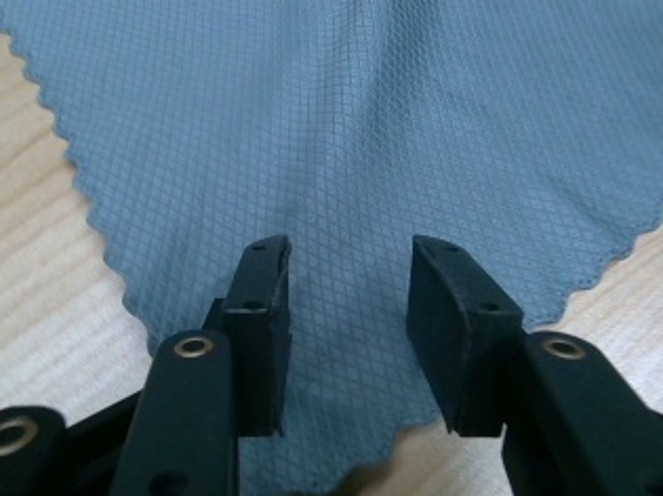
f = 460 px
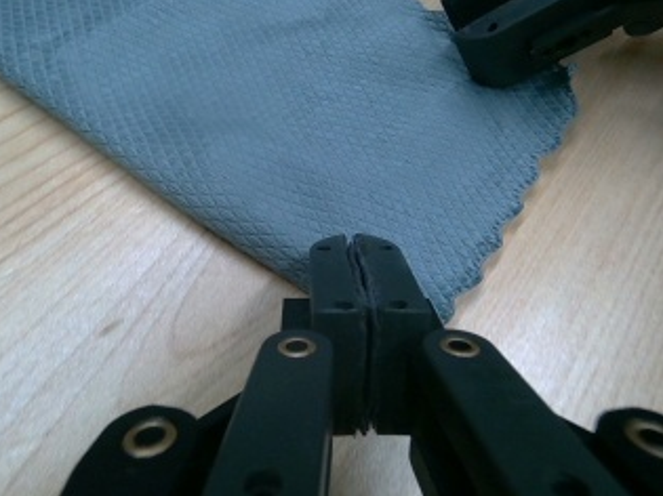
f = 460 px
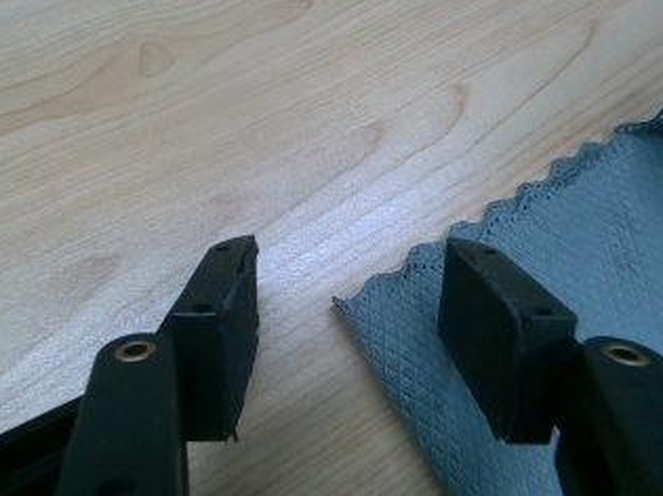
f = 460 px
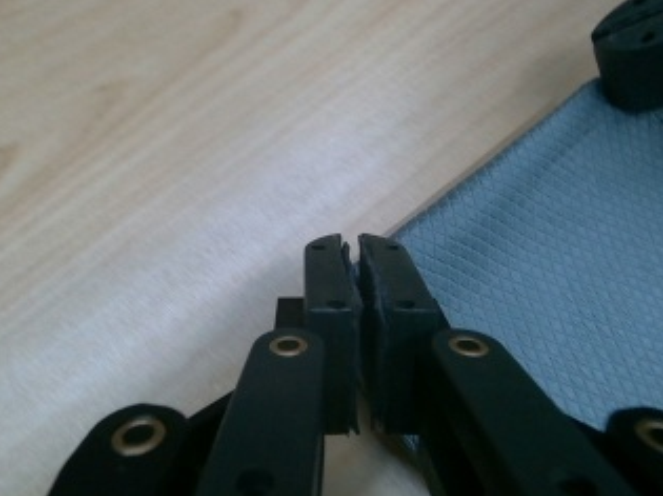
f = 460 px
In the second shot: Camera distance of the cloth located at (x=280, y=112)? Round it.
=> 12 cm from the camera.
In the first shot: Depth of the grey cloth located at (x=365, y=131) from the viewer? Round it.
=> About 13 cm.
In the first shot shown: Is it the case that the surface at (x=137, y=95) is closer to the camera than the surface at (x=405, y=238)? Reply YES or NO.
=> NO
